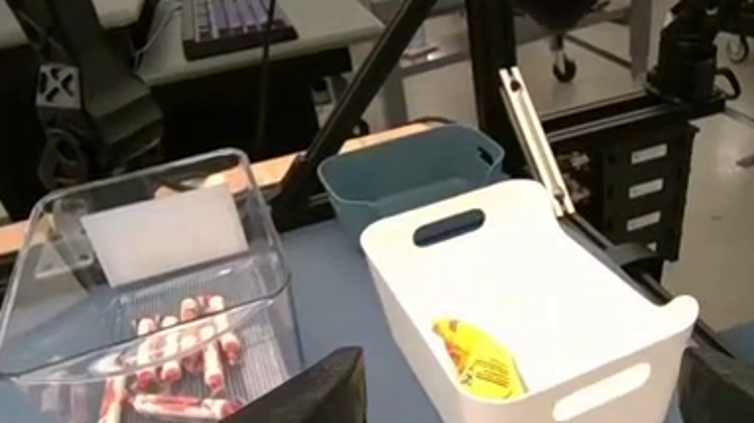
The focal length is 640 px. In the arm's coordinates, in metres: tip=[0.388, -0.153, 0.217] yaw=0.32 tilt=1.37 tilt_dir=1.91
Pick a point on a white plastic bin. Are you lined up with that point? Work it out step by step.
White plastic bin: at (508, 278)
Where the gripper would land if lowered vertically: below the picture
Error right in the picture ≈ 0.002 m
Error up in the picture ≈ 0.326 m
Picture right, in the arm's axes = (cos(yaw), sin(yaw)) = (cos(0.32), sin(0.32)) = (0.949, 0.315)
Picture up, in the arm's axes = (-sin(yaw), cos(yaw)) = (-0.315, 0.949)
Move = error right × picture right + error up × picture up = 0.002 × (0.949, 0.315) + 0.326 × (-0.315, 0.949) = (-0.101, 0.310) m
Goal = tip + move = (0.388, -0.153) + (-0.101, 0.310) = (0.287, 0.157) m
Distance to move = √((-0.101)² + 0.310²) = 0.326 m
Lined up (within 0.02 m)? 0.326 ≥ 0.02, so no
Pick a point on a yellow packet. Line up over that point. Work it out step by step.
Yellow packet: at (483, 359)
Where the gripper would land if lowered vertically: below the picture
Error right in the picture ≈ -0.018 m
Error up in the picture ≈ 0.212 m
Picture right, in the arm's axes = (cos(yaw), sin(yaw)) = (cos(0.32), sin(0.32)) = (0.949, 0.315)
Picture up, in the arm's axes = (-sin(yaw), cos(yaw)) = (-0.315, 0.949)
Move = error right × picture right + error up × picture up = -0.018 × (0.949, 0.315) + 0.212 × (-0.315, 0.949) = (-0.084, 0.196) m
Goal = tip + move = (0.388, -0.153) + (-0.084, 0.196) = (0.304, 0.043) m
Distance to move = √((-0.084)² + 0.196²) = 0.213 m
Already lined up (within 0.02 m)? 0.213 ≥ 0.02, so no
